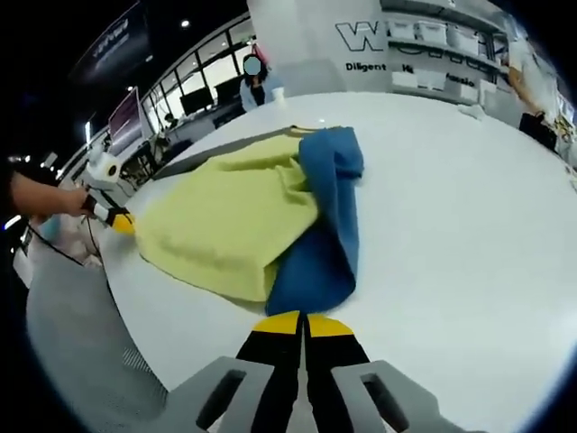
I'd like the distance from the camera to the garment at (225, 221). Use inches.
8.6 inches
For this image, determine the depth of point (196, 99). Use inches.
82.7 inches
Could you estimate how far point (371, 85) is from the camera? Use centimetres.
184.8 centimetres
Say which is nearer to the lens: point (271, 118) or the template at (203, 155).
The template at (203, 155)
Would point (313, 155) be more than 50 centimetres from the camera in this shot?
Nope
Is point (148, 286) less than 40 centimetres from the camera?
Yep
